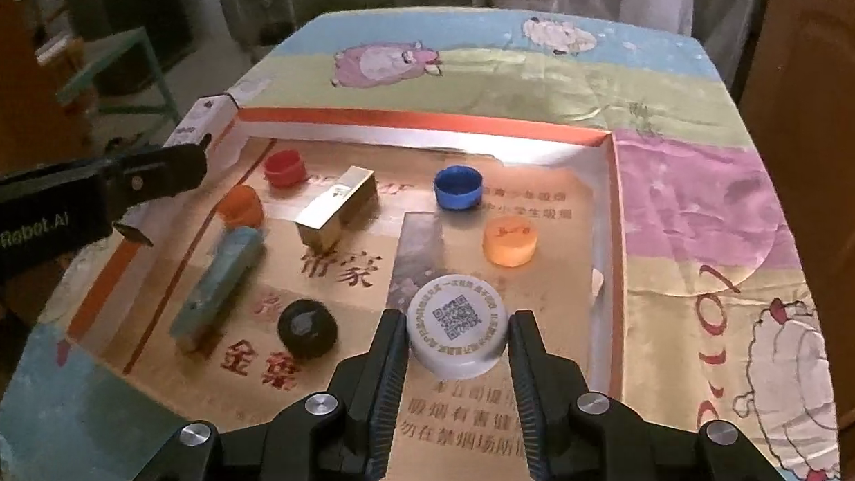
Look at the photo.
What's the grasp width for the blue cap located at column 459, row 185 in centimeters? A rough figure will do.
Somewhere near 3 centimeters.
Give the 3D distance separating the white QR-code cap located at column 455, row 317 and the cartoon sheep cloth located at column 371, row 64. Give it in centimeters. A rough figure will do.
About 36 centimeters.
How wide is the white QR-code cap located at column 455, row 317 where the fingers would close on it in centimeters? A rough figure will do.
3 centimeters, roughly.
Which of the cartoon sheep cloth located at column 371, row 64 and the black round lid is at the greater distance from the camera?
It would be the cartoon sheep cloth.
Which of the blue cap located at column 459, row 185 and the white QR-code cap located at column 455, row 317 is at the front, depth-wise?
The nearer one is the white QR-code cap.
